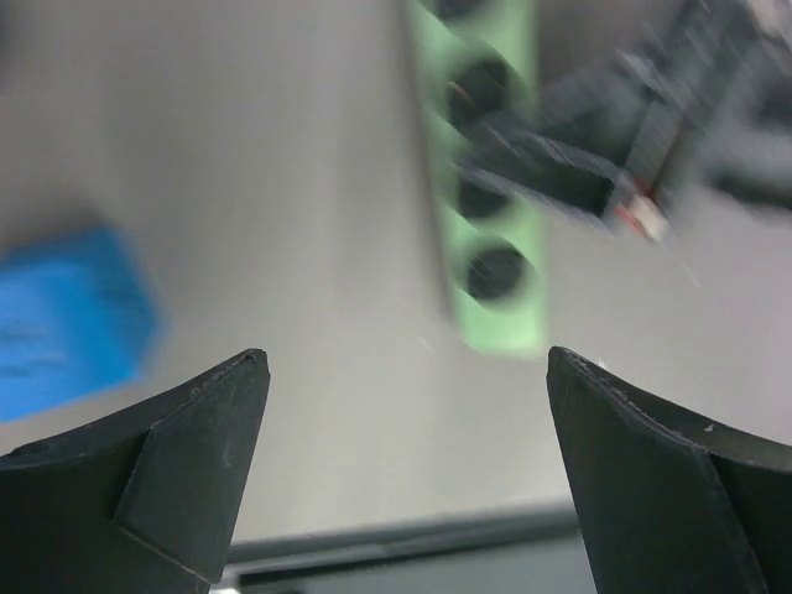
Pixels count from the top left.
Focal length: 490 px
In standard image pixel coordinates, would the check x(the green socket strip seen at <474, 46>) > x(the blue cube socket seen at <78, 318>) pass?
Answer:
yes
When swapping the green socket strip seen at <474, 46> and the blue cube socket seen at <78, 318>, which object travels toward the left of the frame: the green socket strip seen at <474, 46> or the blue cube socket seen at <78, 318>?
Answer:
the green socket strip
